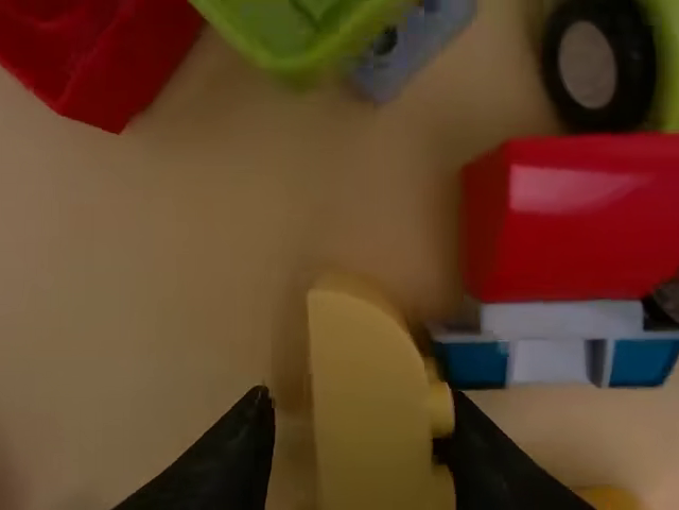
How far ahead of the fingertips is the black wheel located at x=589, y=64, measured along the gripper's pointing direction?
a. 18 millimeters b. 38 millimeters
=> a. 18 millimeters
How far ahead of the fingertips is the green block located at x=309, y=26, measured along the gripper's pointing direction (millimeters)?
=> 19 millimeters
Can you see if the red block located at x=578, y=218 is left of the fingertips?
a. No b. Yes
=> a. No
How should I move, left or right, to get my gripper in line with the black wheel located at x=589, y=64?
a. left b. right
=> b. right
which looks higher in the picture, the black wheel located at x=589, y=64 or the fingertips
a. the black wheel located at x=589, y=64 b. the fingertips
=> a. the black wheel located at x=589, y=64
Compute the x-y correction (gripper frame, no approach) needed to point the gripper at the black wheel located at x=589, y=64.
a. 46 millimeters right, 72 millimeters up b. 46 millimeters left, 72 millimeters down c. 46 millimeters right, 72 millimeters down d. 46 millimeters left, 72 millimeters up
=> a. 46 millimeters right, 72 millimeters up
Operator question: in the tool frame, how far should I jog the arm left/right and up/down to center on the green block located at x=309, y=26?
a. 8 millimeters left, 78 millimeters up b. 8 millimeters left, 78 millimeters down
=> a. 8 millimeters left, 78 millimeters up
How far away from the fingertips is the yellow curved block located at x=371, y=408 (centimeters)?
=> 2.0 centimeters
